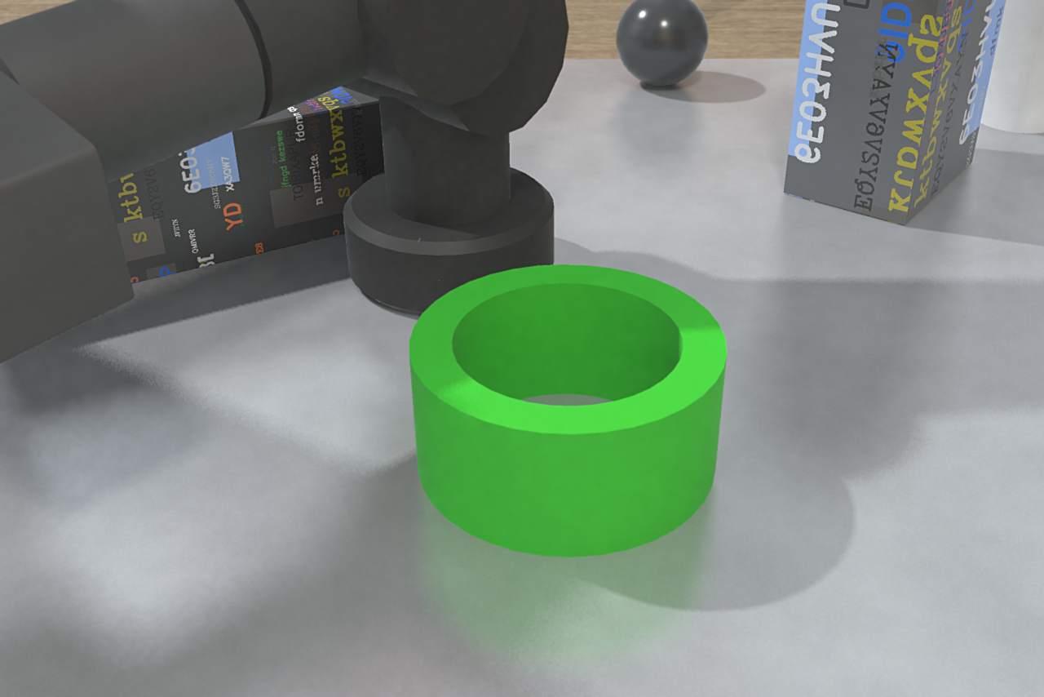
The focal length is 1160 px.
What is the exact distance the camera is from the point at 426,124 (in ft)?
1.508

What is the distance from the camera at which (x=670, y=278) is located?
1.685ft

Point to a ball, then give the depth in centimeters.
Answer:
[661,40], 68.5 centimeters

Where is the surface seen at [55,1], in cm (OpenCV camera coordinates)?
(-165.8, -123.2, 410.5)

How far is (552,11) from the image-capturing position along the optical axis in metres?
0.454

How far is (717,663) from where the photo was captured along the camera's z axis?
12.80 inches

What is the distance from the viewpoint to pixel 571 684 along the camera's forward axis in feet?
1.049

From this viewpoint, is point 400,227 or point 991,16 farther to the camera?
point 991,16

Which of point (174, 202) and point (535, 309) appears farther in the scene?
point (174, 202)

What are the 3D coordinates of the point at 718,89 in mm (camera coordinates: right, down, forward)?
(122, -160, 716)

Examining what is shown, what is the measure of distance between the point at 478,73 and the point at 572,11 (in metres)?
3.670

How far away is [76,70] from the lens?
32.8cm

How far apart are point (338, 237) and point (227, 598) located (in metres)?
0.240

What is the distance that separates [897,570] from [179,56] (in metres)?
0.268

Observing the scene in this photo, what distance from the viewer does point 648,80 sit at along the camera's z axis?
0.708 metres

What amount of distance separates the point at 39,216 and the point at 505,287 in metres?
0.168

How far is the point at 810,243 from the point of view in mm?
540

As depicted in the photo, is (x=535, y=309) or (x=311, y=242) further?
(x=311, y=242)
